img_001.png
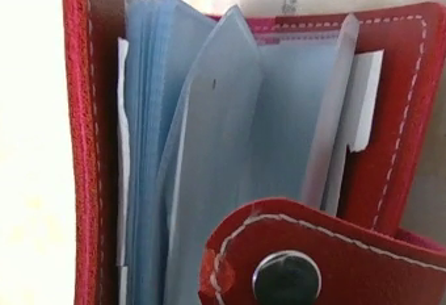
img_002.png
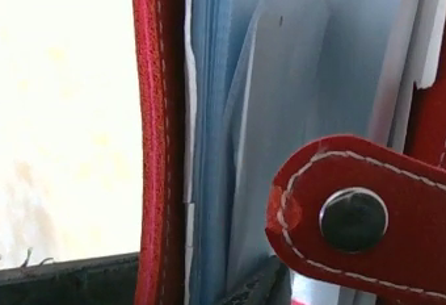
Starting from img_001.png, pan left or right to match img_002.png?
left
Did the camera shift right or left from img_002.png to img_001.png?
right
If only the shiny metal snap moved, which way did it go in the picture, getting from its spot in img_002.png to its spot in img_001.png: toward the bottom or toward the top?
toward the bottom
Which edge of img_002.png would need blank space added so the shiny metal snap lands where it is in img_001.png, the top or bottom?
top
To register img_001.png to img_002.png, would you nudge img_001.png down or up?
up
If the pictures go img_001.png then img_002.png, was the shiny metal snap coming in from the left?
yes
